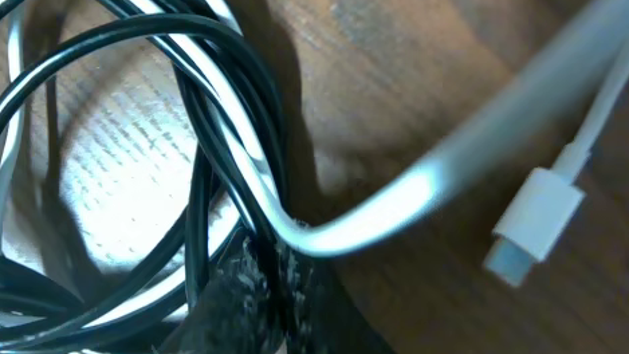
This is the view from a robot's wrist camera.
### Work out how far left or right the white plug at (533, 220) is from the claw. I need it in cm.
right by 5.3

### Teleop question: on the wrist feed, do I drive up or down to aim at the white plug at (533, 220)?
up

